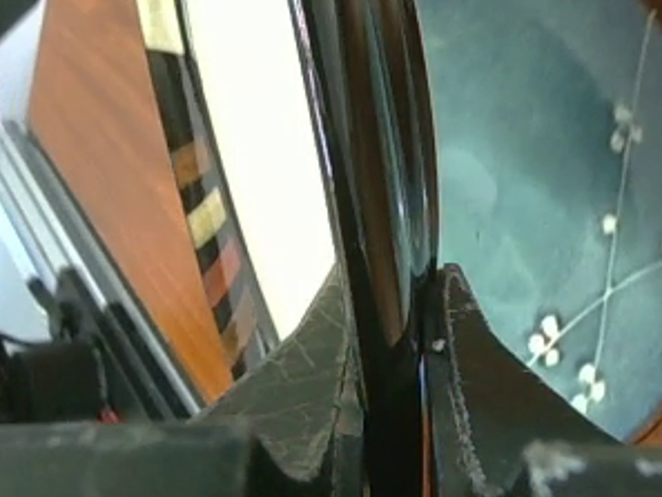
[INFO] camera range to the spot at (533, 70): 322mm
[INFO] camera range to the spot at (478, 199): 353mm
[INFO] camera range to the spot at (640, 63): 275mm
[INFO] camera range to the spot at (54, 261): 762mm
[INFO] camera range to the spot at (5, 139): 831mm
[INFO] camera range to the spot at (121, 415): 658mm
